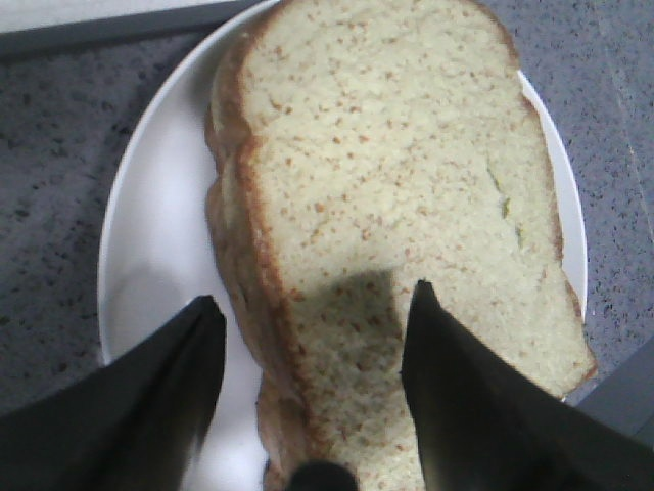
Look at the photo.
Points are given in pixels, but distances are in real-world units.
**Question:** Can you estimate how far the point at (x=26, y=288) is from the point at (x=173, y=469)? Roughly is fine. Reply in plain English.
**Answer:** The real-world distance between the point at (x=173, y=469) and the point at (x=26, y=288) is approximately 0.07 metres.

**Question:** Range to the point at (x=40, y=407)? Roughly is fine. Reply in plain English.
**Answer:** The range from the camera to the point at (x=40, y=407) is 0.07 metres.

**Question:** From where this photo was taken, how far away is the point at (x=364, y=20)? Roughly is fine. Reply in plain English.
**Answer:** The point at (x=364, y=20) has a depth from the camera of 0.13 metres.

**Question:** camera to the point at (x=173, y=469) distance pls
Roughly is fine. Reply in plain English.
**Answer:** The distance between the lens and the point at (x=173, y=469) is 0.09 metres.

**Question:** Answer this for the image: the point at (x=227, y=391) closer to the camera than the point at (x=321, y=279)? Yes or no?
**Answer:** No

**Question:** I'd like the distance from the camera to the point at (x=459, y=36). Roughly is fine. Reply in plain English.
**Answer:** The distance between the lens and the point at (x=459, y=36) is 0.15 metres.

**Question:** How far is the point at (x=227, y=391) to the point at (x=364, y=20)? Roughly is fine. Reply in plain English.
**Answer:** From the point at (x=227, y=391) to the point at (x=364, y=20) it is 0.11 metres.

**Question:** Say how far the point at (x=321, y=279) is from the point at (x=459, y=36). Roughly is fine. Reply in plain English.
**Answer:** The real-world distance between the point at (x=321, y=279) and the point at (x=459, y=36) is approximately 0.08 metres.

